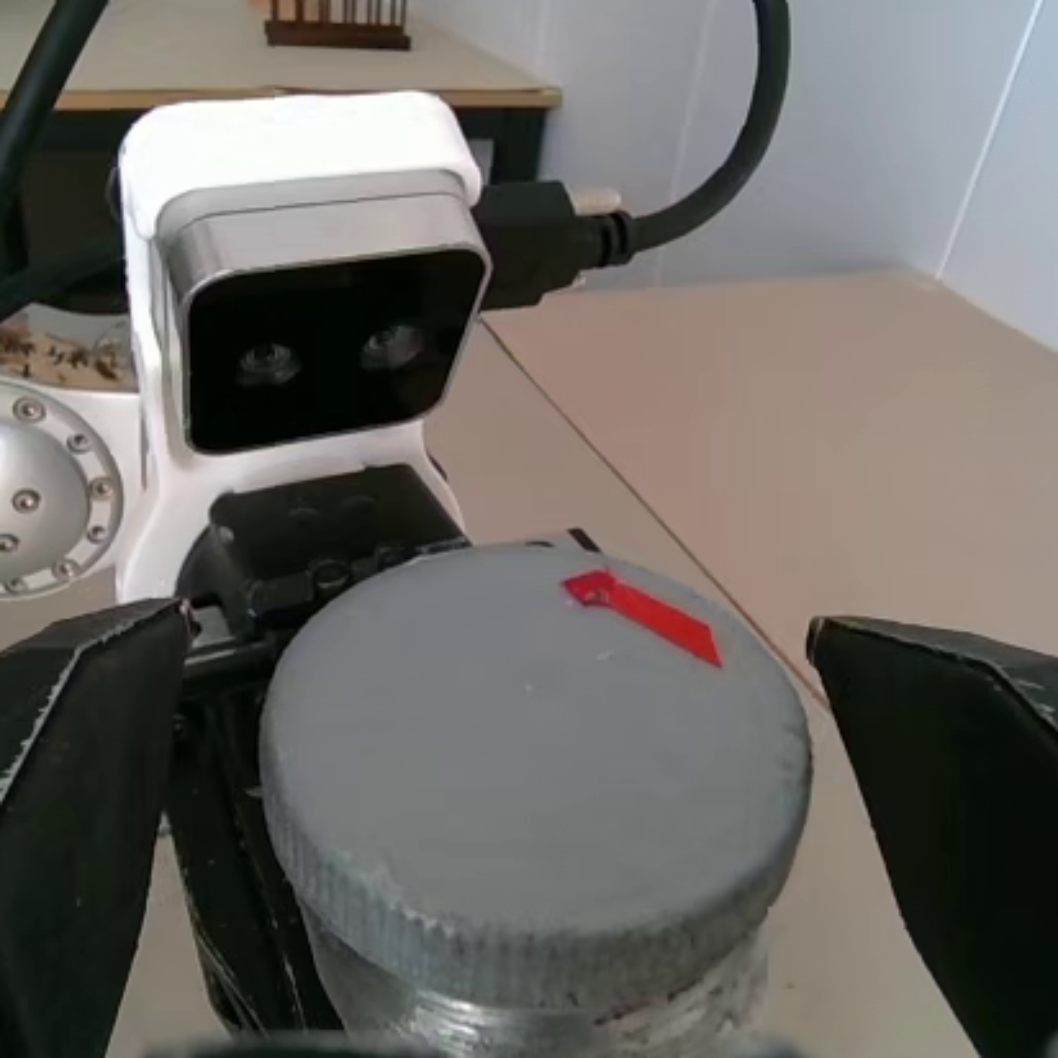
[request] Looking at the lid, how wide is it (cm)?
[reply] 4.8
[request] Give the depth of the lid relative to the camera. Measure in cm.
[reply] 8.4
